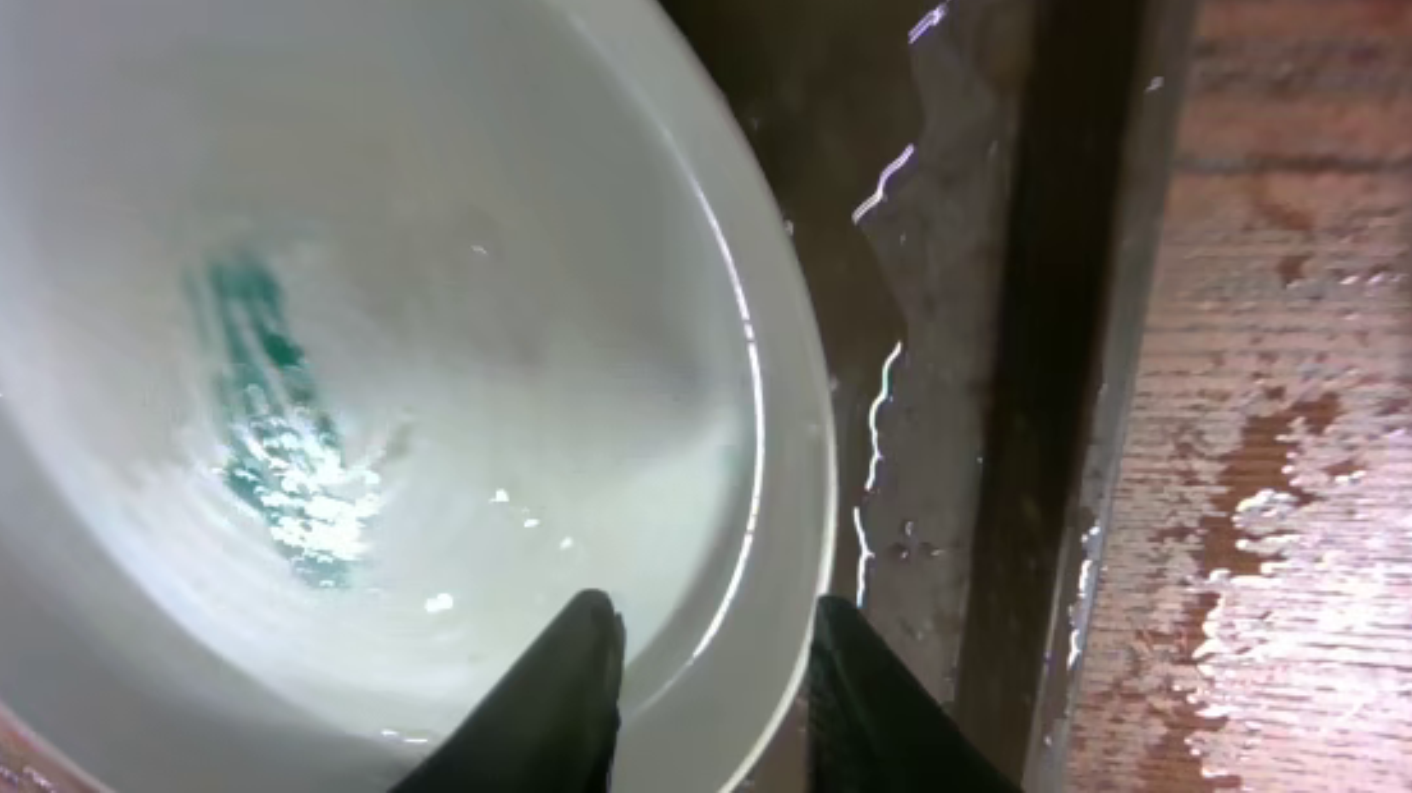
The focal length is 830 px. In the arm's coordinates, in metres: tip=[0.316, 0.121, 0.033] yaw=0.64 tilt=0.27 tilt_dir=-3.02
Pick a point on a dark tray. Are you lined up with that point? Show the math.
Dark tray: pixel (932, 16)
Going straight down, the gripper lands at: (759, 492)
Error right in the image ≈ 0.021 m
Error up in the image ≈ 0.068 m
Image right, in the arm's axes = (cos(yaw), sin(yaw)) = (cos(0.64), sin(0.64)) = (0.802, 0.597)
Image up, in the arm's axes = (-sin(yaw), cos(yaw)) = (-0.597, 0.802)
Move = error right × image right + error up × image up = 0.021 × (0.802, 0.597) + 0.068 × (-0.597, 0.802) = (-0.024, 0.067) m
Goal = tip + move = (0.316, 0.121) + (-0.024, 0.067) = (0.292, 0.188) m
Distance to move = √((-0.024)² + 0.067²) = 0.071 m
Lined up (within 0.02 m)? 0.071 ≥ 0.02, so no
